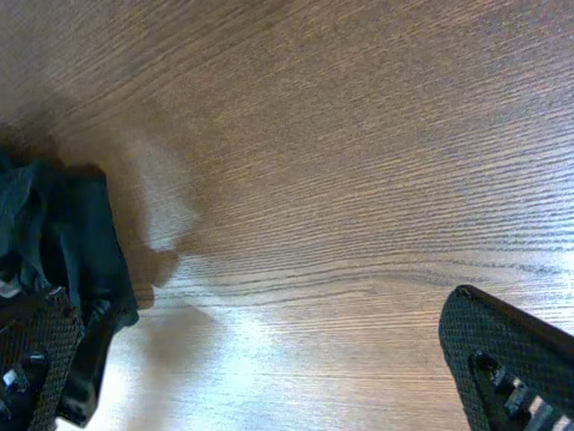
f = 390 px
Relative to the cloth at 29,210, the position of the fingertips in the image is lower.
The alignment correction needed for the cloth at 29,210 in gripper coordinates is 16.9 centimetres left and 4.4 centimetres down.
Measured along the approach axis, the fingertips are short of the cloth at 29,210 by 18.5 centimetres.
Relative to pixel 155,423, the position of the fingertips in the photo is higher.
